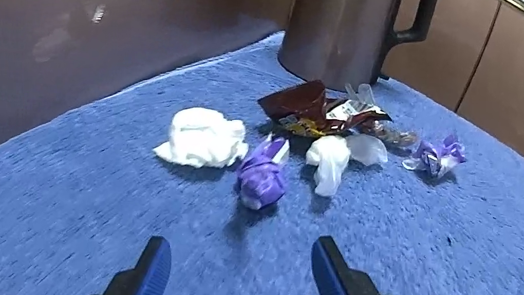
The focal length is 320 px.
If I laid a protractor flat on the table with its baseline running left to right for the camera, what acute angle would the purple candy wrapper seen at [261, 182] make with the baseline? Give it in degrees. 82 deg.
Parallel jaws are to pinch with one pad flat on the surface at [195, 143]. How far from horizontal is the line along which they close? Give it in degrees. 74 deg.
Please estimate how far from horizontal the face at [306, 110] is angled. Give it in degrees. 85 deg.
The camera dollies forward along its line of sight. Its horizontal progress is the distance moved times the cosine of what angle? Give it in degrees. 37 deg.
